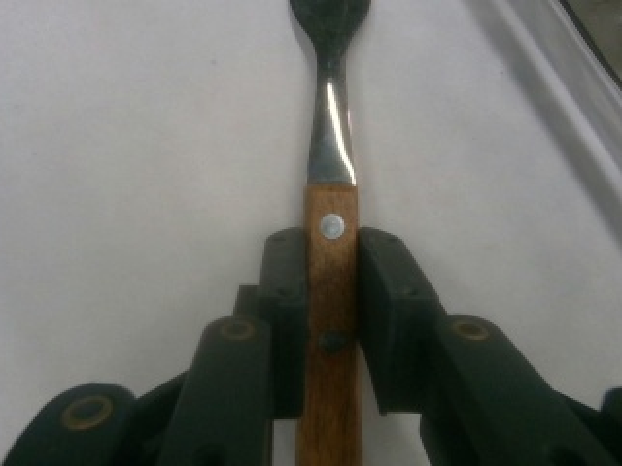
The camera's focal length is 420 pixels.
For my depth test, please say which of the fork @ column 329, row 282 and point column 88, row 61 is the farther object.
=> Point column 88, row 61
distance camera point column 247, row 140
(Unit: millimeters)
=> 116 millimeters
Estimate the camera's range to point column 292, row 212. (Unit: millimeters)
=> 114 millimeters
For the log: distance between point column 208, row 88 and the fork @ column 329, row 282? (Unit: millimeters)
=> 68 millimeters
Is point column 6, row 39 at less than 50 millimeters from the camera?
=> Nope
